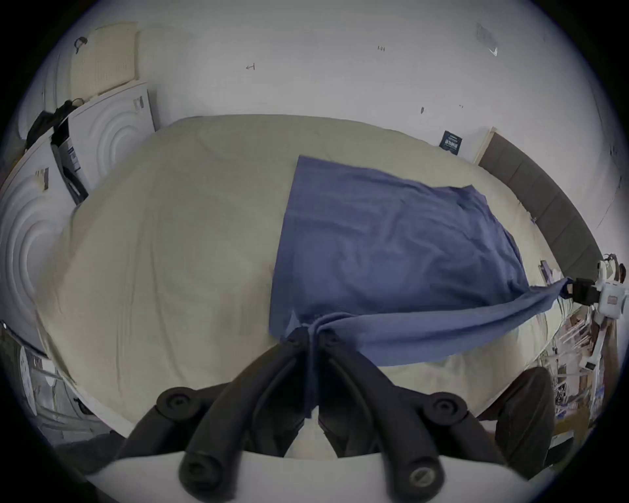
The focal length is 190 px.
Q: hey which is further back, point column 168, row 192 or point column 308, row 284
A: Point column 168, row 192 is further away.
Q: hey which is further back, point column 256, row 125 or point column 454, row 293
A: Point column 256, row 125 is further away.
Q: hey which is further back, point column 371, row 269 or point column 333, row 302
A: Point column 371, row 269 is further away.
